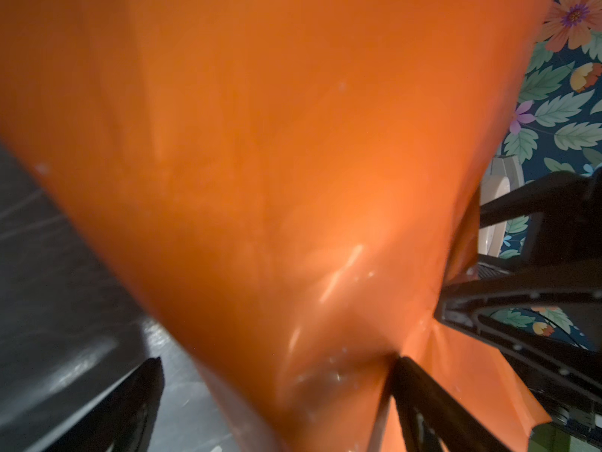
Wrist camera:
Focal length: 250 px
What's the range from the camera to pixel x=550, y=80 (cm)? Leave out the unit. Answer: 49.0
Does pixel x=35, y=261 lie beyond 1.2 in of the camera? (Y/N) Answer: Y
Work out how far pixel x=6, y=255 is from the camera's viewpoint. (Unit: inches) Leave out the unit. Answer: 2.4
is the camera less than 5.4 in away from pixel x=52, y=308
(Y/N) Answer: Y
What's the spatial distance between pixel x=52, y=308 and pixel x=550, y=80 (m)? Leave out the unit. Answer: 0.715
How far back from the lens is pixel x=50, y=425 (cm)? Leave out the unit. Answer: 7.3
